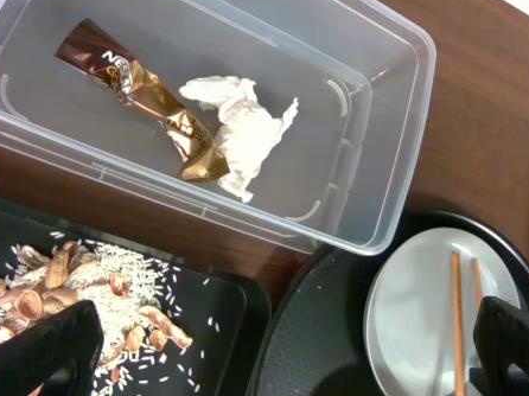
Move the jaws to point at the brown-gold snack wrapper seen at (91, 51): how far each way, in cm? A rough figure will do. Answer in a sentence. In the wrist camera view, aligning the jaws with the brown-gold snack wrapper takes a move of 14cm left and 4cm up.
Forward distance along the gripper's axis, fingertips to the brown-gold snack wrapper, in cm? A rough figure will do. Answer in a sentence. The remaining forward travel before the fingers are even with the brown-gold snack wrapper is 22cm.
